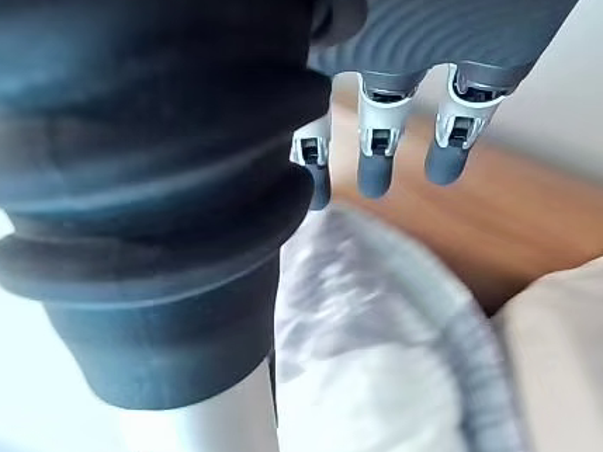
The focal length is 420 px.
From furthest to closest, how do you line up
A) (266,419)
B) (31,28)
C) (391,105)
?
(391,105), (266,419), (31,28)

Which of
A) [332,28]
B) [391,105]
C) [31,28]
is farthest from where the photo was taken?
[391,105]

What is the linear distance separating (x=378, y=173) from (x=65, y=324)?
14.9 cm

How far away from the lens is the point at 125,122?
0.047 meters

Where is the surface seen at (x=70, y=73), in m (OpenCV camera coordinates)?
(-0.023, -0.015, 0.043)

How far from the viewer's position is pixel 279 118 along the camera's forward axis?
0.057m

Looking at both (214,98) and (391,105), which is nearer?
(214,98)

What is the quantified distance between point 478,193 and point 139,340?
42.1cm

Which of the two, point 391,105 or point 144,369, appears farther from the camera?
point 391,105

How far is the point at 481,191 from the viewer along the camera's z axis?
43.0 centimetres

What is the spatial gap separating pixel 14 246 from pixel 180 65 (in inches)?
1.44

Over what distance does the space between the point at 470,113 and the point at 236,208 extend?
10.7cm

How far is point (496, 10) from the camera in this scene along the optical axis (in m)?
0.072

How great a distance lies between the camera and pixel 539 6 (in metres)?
0.073

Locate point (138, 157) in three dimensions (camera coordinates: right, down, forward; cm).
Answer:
(-1.9, -0.8, 4.9)

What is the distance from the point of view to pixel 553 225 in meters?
0.424

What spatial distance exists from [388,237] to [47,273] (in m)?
0.385

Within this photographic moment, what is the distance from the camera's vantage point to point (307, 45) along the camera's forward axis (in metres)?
0.058

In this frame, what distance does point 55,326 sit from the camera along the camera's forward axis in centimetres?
6.8

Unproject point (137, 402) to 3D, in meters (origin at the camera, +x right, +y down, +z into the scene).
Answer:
(-0.027, 0.030, 0.073)

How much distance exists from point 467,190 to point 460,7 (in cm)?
38.9

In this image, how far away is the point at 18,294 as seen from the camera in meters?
0.062

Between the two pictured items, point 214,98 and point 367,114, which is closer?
point 214,98
